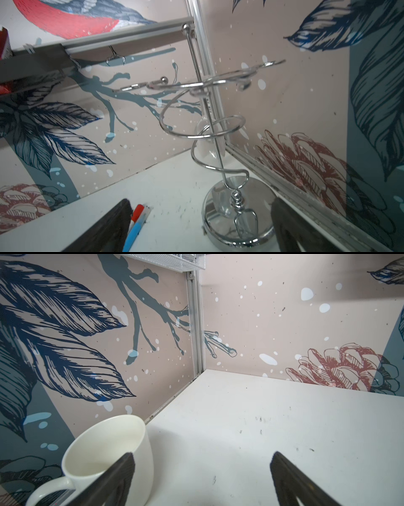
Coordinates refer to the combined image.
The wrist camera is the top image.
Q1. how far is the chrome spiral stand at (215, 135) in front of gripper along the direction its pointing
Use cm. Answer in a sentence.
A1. Along the tool axis, the chrome spiral stand at (215, 135) sits beyond the tool tip by 8.3 cm.

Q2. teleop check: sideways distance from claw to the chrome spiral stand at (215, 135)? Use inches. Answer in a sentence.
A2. In the left-right direction, the chrome spiral stand at (215, 135) is displaced from the claw by 0.7 in to the right.

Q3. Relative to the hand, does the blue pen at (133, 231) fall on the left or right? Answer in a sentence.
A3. To grasp the blue pen at (133, 231), the jaws have to slide left.

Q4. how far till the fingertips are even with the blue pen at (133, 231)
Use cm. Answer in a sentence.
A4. The gripper's remaining advance to be level with the blue pen at (133, 231) is 10.2 cm.

